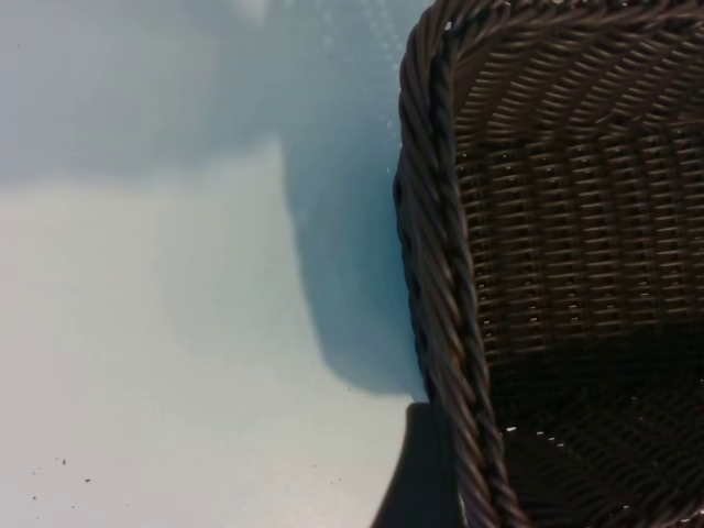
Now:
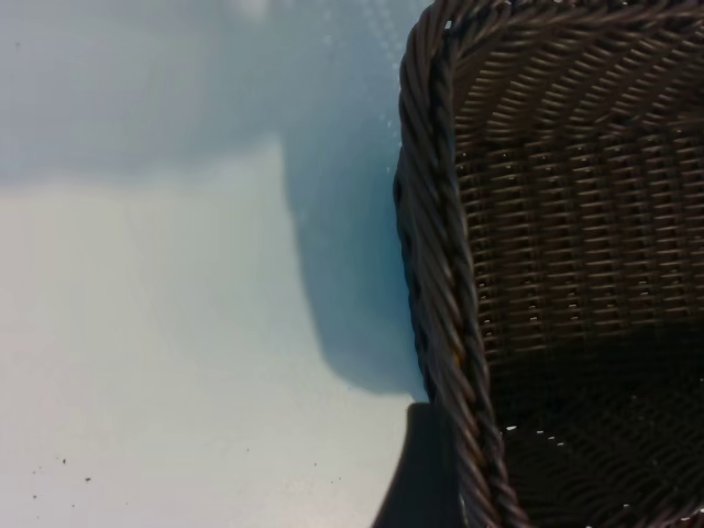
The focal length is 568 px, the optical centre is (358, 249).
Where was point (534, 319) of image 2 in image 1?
[534, 320]
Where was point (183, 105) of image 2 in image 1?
[183, 106]
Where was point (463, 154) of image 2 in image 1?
[463, 155]
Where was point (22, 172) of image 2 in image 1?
[23, 174]
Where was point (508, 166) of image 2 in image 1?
[509, 167]
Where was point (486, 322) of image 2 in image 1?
[486, 323]
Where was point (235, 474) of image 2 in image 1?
[236, 475]
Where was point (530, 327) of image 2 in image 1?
[530, 327]
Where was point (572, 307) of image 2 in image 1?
[572, 308]
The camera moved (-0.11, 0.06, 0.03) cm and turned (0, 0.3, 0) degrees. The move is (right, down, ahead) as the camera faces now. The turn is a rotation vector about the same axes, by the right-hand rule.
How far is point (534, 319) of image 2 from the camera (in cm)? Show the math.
Match in image 1: (534, 320)
Lens distortion: small
Without the rotation = (534, 320) rotated by (0, -0.3, 0) degrees = (531, 320)
Parallax in x = 531 - 534 = -3 px, too small to triangulate
Depth by eye ≈ 23.3 cm
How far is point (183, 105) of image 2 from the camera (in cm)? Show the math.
Match in image 1: (183, 106)
Lens distortion: small
Without the rotation = (183, 106) rotated by (0, -0.3, 0) degrees = (180, 106)
Parallax in x = 180 - 183 = -3 px, too small to triangulate
Depth by eye ≈ 20.7 cm
